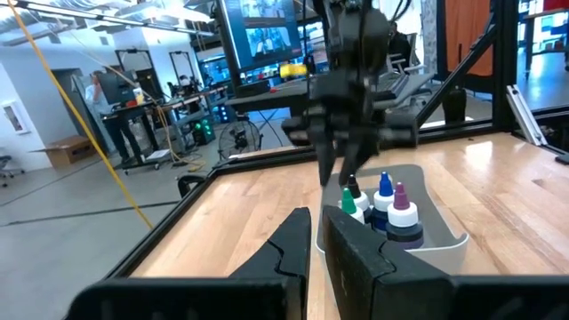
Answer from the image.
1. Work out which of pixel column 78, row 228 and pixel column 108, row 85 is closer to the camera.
Pixel column 78, row 228
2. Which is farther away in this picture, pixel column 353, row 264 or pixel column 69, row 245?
Pixel column 69, row 245
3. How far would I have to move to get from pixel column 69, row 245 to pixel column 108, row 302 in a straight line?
314.6 cm
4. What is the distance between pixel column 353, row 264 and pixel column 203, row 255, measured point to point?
43.7 cm
